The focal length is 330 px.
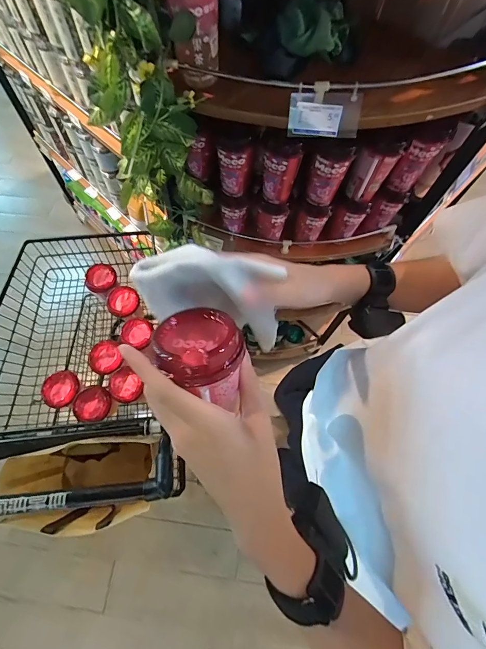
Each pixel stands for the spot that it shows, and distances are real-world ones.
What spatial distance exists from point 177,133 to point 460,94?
1.452 feet

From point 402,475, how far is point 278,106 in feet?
1.641

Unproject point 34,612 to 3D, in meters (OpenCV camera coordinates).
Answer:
(-0.740, 0.992, 1.228)

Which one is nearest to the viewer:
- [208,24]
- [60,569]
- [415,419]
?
[415,419]

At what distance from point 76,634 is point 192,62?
67.45 inches

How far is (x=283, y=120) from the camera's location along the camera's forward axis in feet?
1.578

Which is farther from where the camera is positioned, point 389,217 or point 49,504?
point 389,217

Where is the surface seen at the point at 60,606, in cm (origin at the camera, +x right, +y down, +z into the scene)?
(-65.6, 97.9, 124.0)

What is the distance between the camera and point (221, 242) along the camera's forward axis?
797mm

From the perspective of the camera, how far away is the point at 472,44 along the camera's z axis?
678 mm

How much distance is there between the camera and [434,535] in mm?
280

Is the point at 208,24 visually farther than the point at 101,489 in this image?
No

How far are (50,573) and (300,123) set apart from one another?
1.644 meters

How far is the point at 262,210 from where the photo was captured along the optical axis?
2.256ft

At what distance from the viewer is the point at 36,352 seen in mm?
902

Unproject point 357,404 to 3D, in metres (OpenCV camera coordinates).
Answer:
(0.130, 0.087, 0.410)

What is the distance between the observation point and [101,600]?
4.179 ft

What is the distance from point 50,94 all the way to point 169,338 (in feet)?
3.400

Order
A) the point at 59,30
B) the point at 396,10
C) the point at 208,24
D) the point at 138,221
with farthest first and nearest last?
the point at 138,221 > the point at 396,10 > the point at 59,30 > the point at 208,24

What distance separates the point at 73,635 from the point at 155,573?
316 millimetres

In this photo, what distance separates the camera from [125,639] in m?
1.239

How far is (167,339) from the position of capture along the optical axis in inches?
11.84

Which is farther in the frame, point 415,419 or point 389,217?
point 389,217
